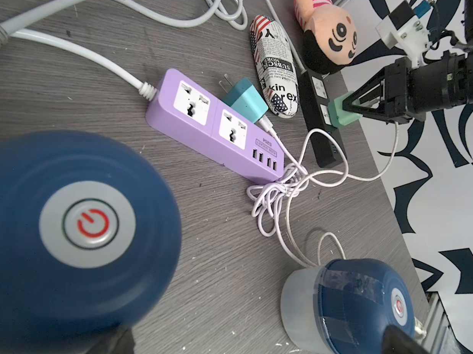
Going sideways, which direction moves the gripper away from the red power button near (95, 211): right or left?
=> right
To end up at the purple power strip, does the red power button have to move farther from the camera or closer to it?
=> farther
Moving left or right — which one takes the gripper away from the purple power strip?
=> right
What vertical direction in the picture is the purple power strip from the red power button, up or down?
=> up
